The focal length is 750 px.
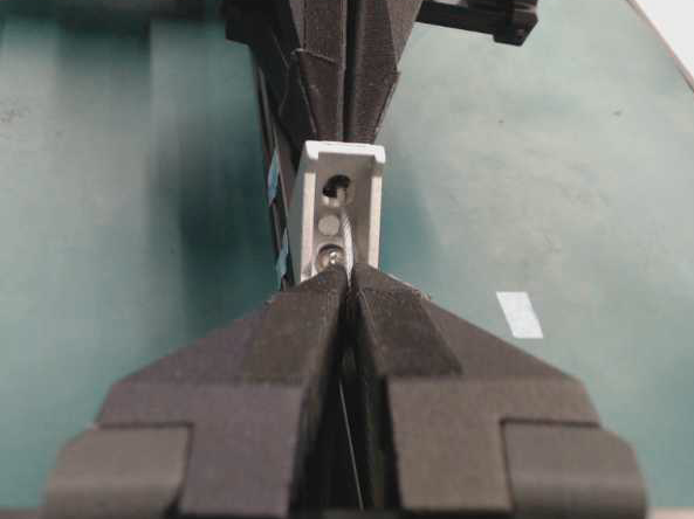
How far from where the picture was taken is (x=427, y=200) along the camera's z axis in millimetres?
260

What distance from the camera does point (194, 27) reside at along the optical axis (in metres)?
0.301

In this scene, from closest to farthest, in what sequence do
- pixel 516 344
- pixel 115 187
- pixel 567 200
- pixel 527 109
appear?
pixel 516 344
pixel 115 187
pixel 567 200
pixel 527 109

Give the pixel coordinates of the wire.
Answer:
[349, 444]

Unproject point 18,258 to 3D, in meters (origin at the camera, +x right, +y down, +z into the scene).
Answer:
(-0.093, 0.000, 0.208)

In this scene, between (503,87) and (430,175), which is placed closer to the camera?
(430,175)

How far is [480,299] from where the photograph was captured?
23.4cm

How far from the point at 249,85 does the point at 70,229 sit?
0.097m

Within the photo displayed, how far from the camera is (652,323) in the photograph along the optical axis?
0.242 meters

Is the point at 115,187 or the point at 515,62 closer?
the point at 115,187

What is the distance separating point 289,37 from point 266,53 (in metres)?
0.019

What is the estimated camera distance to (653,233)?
0.273m

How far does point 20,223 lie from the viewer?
21.6 cm

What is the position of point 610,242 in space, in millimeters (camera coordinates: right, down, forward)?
(93, -6, 265)

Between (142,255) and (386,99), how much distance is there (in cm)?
8.8

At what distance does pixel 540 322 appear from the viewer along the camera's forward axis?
0.130 m

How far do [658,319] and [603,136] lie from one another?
0.095 metres

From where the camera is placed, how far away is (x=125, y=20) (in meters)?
0.294
